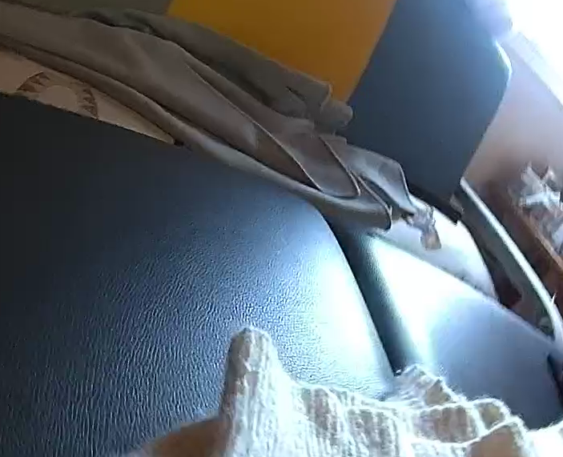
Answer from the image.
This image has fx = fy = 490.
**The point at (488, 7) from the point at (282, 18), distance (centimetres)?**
Around 50.5 centimetres

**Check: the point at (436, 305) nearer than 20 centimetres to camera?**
No

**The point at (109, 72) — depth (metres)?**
Around 0.605 metres

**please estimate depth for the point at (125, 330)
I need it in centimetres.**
Around 20.9 centimetres

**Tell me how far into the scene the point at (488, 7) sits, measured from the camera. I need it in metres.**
Around 0.979 metres

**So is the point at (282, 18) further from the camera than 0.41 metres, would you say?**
Yes

